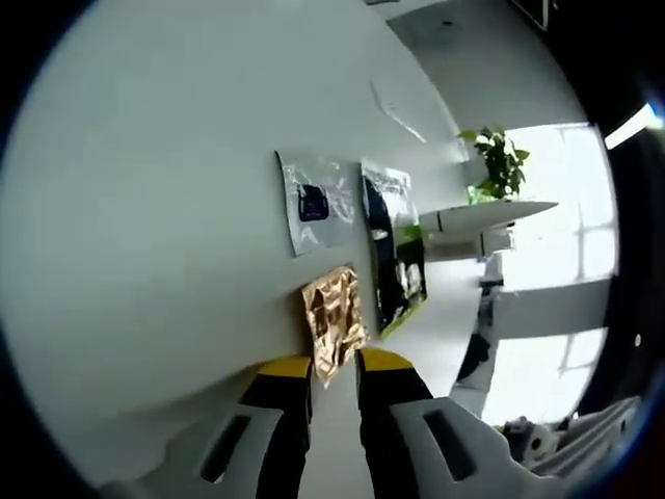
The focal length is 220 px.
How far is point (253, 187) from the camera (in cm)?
10.7
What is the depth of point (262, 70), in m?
0.109
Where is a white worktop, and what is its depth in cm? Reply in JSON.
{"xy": [156, 260], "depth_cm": 6.9}
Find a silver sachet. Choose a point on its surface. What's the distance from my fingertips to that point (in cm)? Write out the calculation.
Where the fingertips would meet: pixel (332, 334), depth ≈ 12.4 cm
Silver sachet: pixel (316, 203), depth ≈ 13.9 cm
Forward = object depth − fingertip depth = 13.9 − 12.4 = 1.5 cm
Right of the fingertips ≈ -1.0 cm
Down from the fingertips ≈ -8.0 cm
Total distance = √(forward² + right² + down²) = √(1.5² + (-1.0)² + (-8.0)²) = 8.2 cm
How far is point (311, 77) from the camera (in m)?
0.146
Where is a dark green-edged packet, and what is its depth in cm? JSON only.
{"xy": [395, 254], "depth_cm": 20.1}
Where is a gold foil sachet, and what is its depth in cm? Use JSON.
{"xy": [334, 320], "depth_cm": 13.3}
